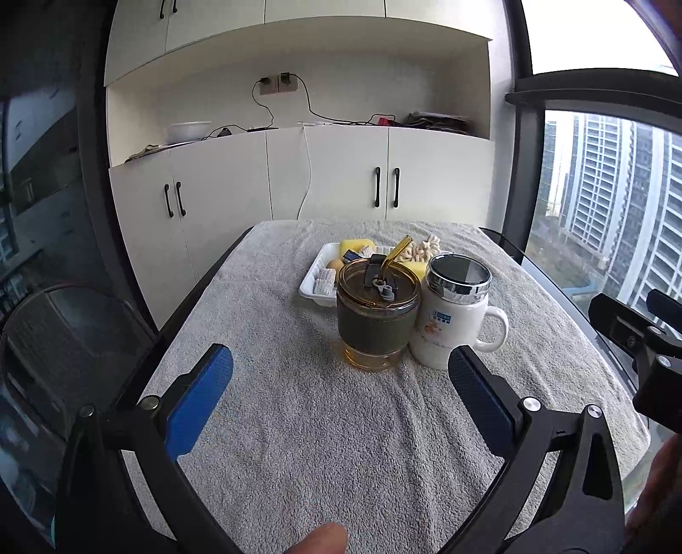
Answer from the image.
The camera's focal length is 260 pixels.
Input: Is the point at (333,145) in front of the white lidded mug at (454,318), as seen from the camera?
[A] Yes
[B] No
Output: [B]
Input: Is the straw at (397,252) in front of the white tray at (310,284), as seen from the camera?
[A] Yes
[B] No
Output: [A]
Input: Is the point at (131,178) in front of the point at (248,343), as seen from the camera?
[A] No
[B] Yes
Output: [A]
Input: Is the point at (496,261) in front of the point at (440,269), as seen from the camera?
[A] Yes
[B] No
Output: [B]
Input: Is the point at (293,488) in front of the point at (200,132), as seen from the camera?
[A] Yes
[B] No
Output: [A]
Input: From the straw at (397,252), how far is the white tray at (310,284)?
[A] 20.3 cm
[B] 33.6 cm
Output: [A]
